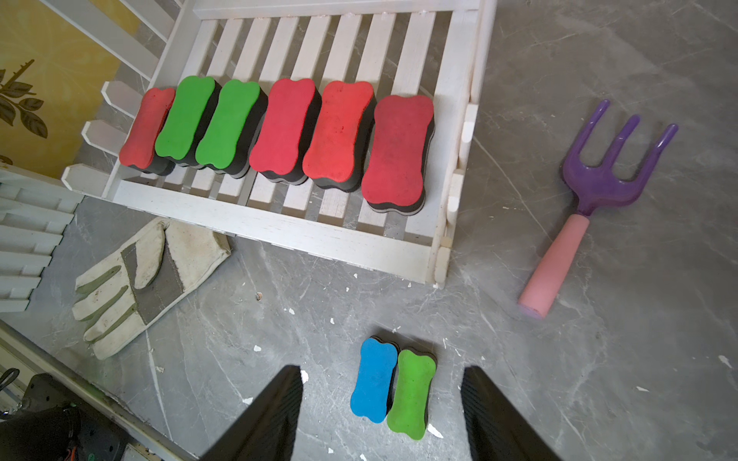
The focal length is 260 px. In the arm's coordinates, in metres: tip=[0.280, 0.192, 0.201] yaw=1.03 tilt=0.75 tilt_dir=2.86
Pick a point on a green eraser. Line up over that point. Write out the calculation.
Green eraser: at (416, 367)
Going straight down, the gripper lands at: (420, 331)
Gap right in the image ≈ -0.004 m
Gap up in the image ≈ -0.029 m
Image right, in the arm's axes = (cos(yaw), sin(yaw)) = (cos(1.03), sin(1.03)) = (0.515, 0.857)
Image up, in the arm's axes = (-sin(yaw), cos(yaw)) = (-0.857, 0.515)
Move = gap right × image right + gap up × image up = -0.004 × (0.515, 0.857) + (-0.029) × (-0.857, 0.515) = (0.023, -0.018) m
Target = tip + move = (0.280, 0.192) + (0.023, -0.018) = (0.303, 0.174) m
Length of the move = √(0.023² + (-0.018)²) = 0.029 m
Lined up before the move (within 0.02 m)? 0.029 ≥ 0.02, so no
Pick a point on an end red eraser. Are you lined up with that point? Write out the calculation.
End red eraser: at (393, 189)
Going straight down, the gripper lands at: (420, 331)
Gap right in the image ≈ -0.002 m
Gap up in the image ≈ 0.089 m
Image right, in the arm's axes = (cos(yaw), sin(yaw)) = (cos(1.03), sin(1.03)) = (0.515, 0.857)
Image up, in the arm's axes = (-sin(yaw), cos(yaw)) = (-0.857, 0.515)
Move = gap right × image right + gap up × image up = -0.002 × (0.515, 0.857) + 0.089 × (-0.857, 0.515) = (-0.077, 0.044) m
Target = tip + move = (0.280, 0.192) + (-0.077, 0.044) = (0.203, 0.236) m
Length of the move = √((-0.077)² + 0.044²) = 0.089 m
Lined up (within 0.02 m)? 0.089 ≥ 0.02, so no
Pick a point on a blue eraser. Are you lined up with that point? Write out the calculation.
Blue eraser: at (370, 397)
Going straight down, the gripper lands at: (420, 331)
Gap right in the image ≈ -0.051 m
Gap up in the image ≈ -0.059 m
Image right, in the arm's axes = (cos(yaw), sin(yaw)) = (cos(1.03), sin(1.03)) = (0.515, 0.857)
Image up, in the arm's axes = (-sin(yaw), cos(yaw)) = (-0.857, 0.515)
Move = gap right × image right + gap up × image up = -0.051 × (0.515, 0.857) + (-0.059) × (-0.857, 0.515) = (0.024, -0.074) m
Target = tip + move = (0.280, 0.192) + (0.024, -0.074) = (0.304, 0.118) m
Length of the move = √(0.024² + (-0.074)²) = 0.078 m
Lined up (within 0.02 m)? 0.078 ≥ 0.02, so no
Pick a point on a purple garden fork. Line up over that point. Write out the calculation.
Purple garden fork: at (598, 189)
Going straight down, the gripper lands at: (420, 331)
Gap right in the image ≈ 0.182 m
Gap up in the image ≈ 0.132 m
Image right, in the arm's axes = (cos(yaw), sin(yaw)) = (cos(1.03), sin(1.03)) = (0.515, 0.857)
Image up, in the arm's axes = (-sin(yaw), cos(yaw)) = (-0.857, 0.515)
Move = gap right × image right + gap up × image up = 0.182 × (0.515, 0.857) + 0.132 × (-0.857, 0.515) = (-0.019, 0.224) m
Target = tip + move = (0.280, 0.192) + (-0.019, 0.224) = (0.261, 0.416) m
Length of the move = √((-0.019)² + 0.224²) = 0.225 m
Lined up before the move (within 0.02 m)? 0.225 ≥ 0.02, so no
